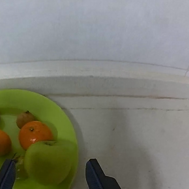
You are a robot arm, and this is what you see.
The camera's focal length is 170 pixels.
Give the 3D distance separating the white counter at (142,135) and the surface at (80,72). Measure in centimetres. About 13.7 centimetres
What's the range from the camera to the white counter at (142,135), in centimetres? About 24.6 centimetres
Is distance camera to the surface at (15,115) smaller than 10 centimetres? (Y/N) N
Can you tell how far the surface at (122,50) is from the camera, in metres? About 0.253 metres
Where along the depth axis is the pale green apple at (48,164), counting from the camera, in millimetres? About 137 millimetres
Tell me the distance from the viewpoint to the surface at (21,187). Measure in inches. About 6.2 inches
